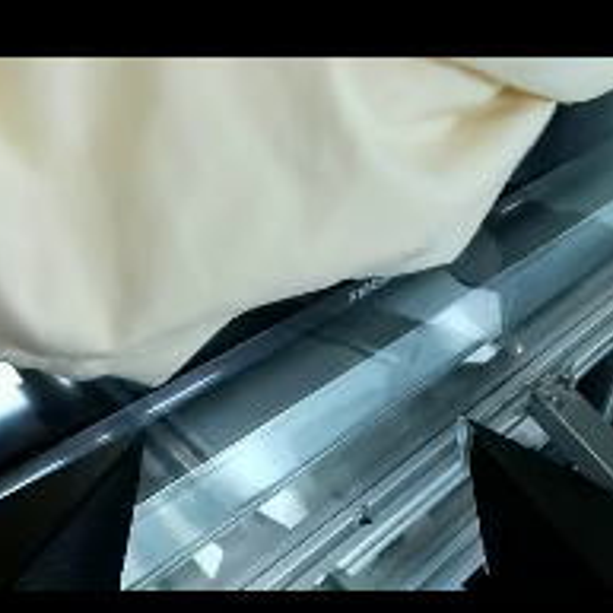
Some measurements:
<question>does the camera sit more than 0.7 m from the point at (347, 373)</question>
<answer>no</answer>
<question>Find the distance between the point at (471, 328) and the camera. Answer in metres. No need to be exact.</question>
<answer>0.37 m</answer>
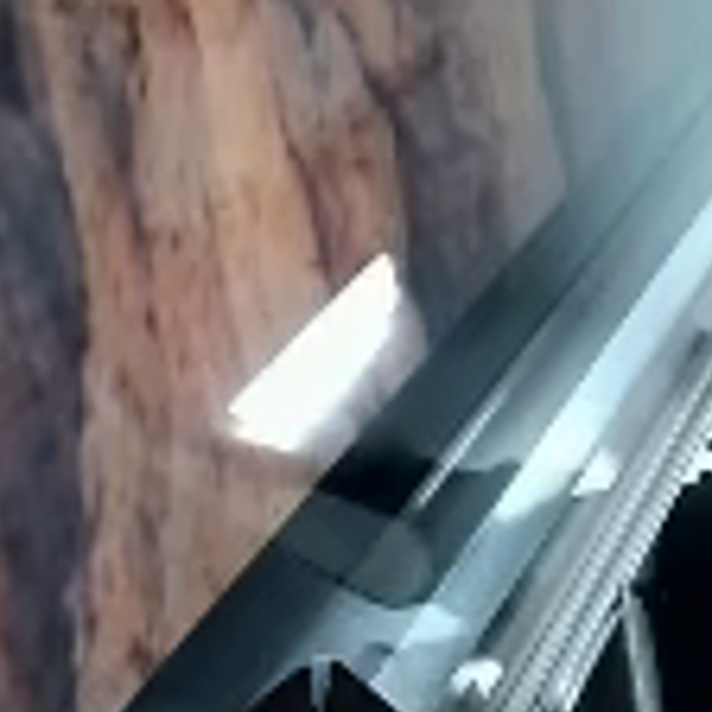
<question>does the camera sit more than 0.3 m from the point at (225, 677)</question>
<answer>yes</answer>
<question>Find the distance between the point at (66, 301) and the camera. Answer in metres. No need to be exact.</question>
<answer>0.40 m</answer>
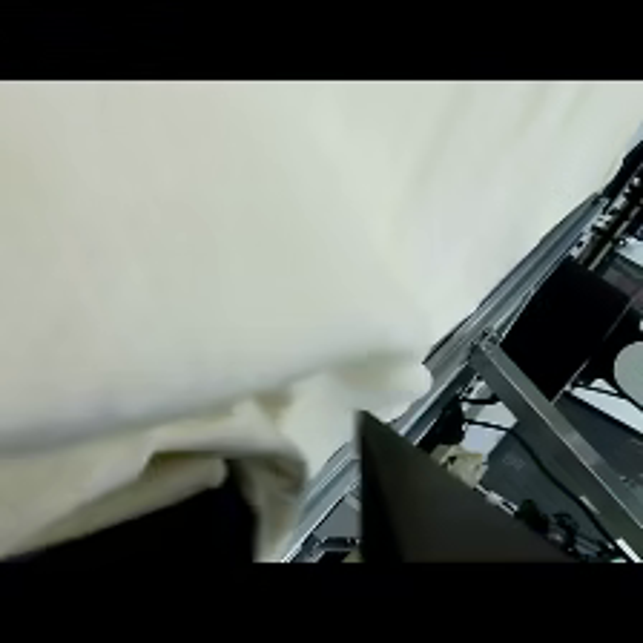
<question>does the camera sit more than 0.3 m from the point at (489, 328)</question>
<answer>yes</answer>
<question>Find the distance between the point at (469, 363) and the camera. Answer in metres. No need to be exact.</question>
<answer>0.51 m</answer>
